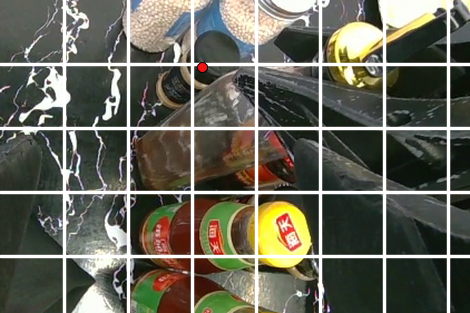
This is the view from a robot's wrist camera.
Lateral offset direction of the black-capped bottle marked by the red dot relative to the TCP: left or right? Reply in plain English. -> For alignment with the black-capped bottle marked by the red dot, the direction of travel is right.
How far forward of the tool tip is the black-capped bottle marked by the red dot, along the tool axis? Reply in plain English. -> The axial distance from the jaws to the black-capped bottle marked by the red dot is 6 inches.
